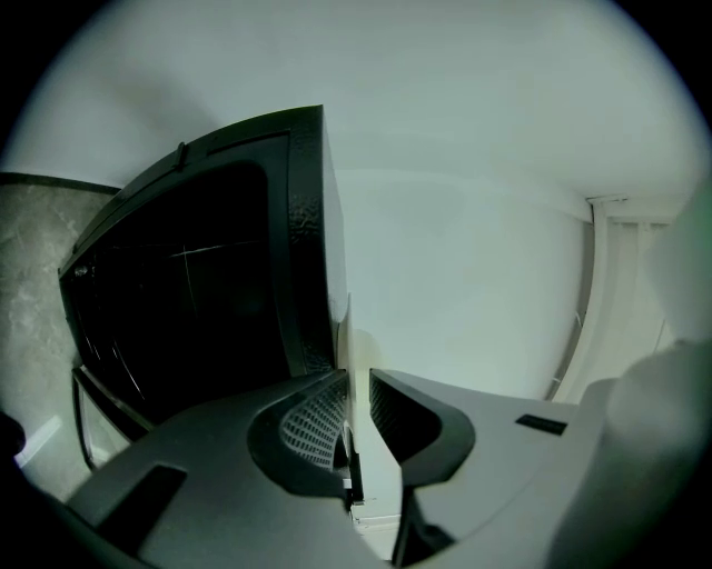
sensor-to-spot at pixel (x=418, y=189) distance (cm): 52.4
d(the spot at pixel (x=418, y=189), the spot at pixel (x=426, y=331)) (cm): 55.8
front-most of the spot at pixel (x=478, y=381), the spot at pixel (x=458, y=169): spot at pixel (x=458, y=169)
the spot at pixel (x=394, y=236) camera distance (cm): 56.5
